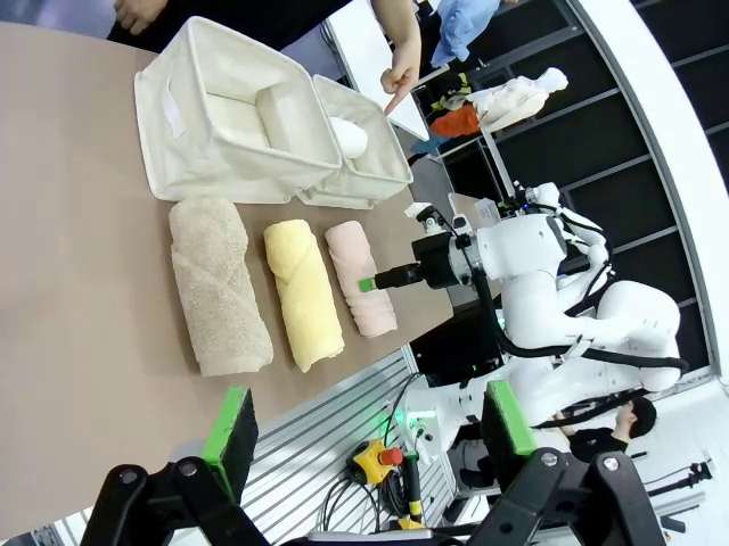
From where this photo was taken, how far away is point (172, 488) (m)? 0.092 m
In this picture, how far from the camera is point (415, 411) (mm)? 1044 mm
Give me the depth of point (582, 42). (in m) 3.611 m
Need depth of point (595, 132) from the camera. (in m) 3.764 m
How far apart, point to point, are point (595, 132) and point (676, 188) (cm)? 106.5 cm
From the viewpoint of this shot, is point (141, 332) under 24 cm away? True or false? false
